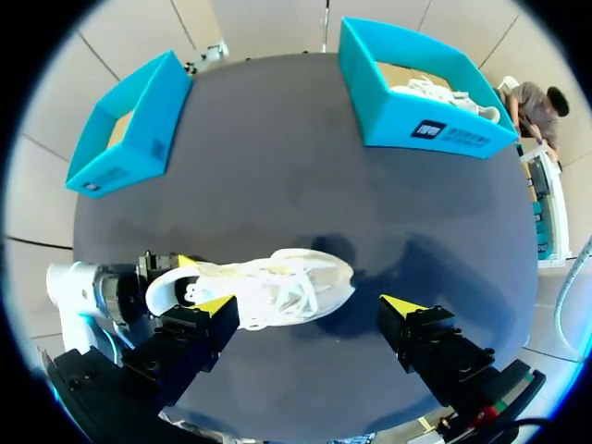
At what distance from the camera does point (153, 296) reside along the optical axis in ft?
0.587

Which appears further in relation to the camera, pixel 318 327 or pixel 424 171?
pixel 424 171

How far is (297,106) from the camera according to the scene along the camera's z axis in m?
0.339

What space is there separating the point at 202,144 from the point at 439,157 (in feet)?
1.626

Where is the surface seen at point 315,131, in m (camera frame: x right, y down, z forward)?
(0.013, -0.177, 0.330)

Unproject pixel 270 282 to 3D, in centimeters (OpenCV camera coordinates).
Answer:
(-4.1, 6.0, 20.4)

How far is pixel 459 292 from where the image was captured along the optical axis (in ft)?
0.950

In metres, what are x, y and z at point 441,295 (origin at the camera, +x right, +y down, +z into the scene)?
(0.251, 0.128, 0.289)

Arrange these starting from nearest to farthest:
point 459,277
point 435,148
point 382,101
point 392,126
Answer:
point 382,101, point 392,126, point 459,277, point 435,148

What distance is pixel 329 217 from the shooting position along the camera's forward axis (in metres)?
0.308

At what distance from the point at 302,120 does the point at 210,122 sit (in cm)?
19.9

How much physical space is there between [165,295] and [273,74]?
1.640 ft

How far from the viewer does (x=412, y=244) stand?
303mm

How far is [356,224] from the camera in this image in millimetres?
307

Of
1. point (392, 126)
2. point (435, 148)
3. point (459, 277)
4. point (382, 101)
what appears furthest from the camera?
point (435, 148)

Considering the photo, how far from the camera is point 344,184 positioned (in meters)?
0.316

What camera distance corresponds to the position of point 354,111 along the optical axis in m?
0.339

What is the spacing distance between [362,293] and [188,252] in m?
0.306

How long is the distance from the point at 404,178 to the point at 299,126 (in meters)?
0.219

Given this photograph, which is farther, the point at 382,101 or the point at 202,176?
the point at 202,176

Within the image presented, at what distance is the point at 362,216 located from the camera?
309mm

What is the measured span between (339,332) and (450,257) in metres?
0.252
